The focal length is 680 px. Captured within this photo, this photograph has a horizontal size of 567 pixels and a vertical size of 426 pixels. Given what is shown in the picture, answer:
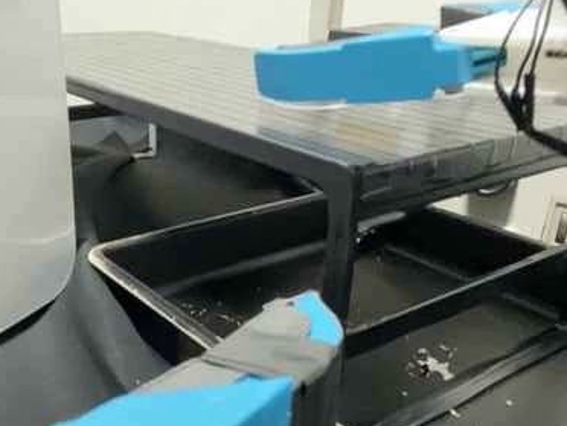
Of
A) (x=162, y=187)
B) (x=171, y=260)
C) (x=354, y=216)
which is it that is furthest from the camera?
(x=162, y=187)

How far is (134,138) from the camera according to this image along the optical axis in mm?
877

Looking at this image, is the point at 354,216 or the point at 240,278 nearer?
the point at 354,216

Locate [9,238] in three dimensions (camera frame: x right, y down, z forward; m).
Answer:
(-0.161, 0.015, 0.390)

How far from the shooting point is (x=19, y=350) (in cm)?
38.9

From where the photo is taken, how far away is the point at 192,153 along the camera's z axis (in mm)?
827

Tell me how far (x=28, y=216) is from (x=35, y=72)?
0.084m

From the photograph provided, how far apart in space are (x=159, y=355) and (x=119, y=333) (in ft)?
0.083

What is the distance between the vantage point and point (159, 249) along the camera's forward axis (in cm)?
47.7

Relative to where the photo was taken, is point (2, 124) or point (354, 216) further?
point (2, 124)

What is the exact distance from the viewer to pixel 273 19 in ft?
3.483

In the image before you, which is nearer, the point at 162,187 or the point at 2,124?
the point at 2,124

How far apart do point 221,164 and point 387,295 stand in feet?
1.118

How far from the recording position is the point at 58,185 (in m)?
0.419

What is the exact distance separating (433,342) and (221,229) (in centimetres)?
17.1

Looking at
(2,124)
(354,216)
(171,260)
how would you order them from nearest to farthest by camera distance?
(354,216) < (2,124) < (171,260)

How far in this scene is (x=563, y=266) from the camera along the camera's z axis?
43.9 cm

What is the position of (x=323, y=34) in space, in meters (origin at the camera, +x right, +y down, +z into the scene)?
(0.039, -0.178, 0.699)

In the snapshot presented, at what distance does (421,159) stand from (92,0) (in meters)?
0.923

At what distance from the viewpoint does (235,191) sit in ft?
2.299

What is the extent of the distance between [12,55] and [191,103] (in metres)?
0.100

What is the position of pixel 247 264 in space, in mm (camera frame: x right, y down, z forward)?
(-28, 41, 532)

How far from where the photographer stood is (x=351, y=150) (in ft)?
0.960
